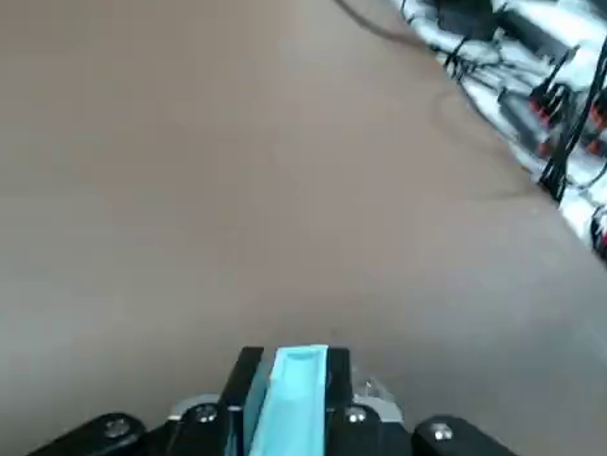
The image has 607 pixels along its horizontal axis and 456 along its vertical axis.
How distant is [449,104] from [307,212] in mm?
278

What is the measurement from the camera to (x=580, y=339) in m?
0.43

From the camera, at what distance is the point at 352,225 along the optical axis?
18.36 inches

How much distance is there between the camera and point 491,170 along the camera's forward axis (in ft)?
1.83

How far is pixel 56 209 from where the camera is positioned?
1.367 feet

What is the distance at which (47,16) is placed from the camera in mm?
585

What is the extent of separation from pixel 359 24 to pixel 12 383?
0.61 metres

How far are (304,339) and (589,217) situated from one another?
36.3 centimetres

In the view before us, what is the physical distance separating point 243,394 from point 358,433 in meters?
0.03

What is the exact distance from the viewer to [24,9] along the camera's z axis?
585 millimetres

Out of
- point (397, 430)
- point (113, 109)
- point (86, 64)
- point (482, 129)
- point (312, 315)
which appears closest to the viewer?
point (397, 430)

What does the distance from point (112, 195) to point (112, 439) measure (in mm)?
364

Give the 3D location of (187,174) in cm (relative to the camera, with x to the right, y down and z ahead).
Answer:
(-10.6, -4.9, 46.9)

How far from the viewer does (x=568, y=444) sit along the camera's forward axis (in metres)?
0.37

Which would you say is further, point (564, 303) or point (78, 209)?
point (564, 303)

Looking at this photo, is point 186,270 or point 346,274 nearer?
point 186,270

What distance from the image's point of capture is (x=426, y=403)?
1.209ft

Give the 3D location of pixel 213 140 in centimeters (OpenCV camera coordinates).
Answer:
(-8.9, -8.7, 50.4)

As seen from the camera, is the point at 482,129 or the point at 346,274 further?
the point at 482,129

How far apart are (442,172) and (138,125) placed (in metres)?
0.32

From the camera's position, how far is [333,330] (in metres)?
0.39

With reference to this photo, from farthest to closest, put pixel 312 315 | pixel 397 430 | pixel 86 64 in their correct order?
pixel 86 64 → pixel 312 315 → pixel 397 430

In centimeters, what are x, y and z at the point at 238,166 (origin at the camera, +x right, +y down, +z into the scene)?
(-6.2, -5.9, 48.7)
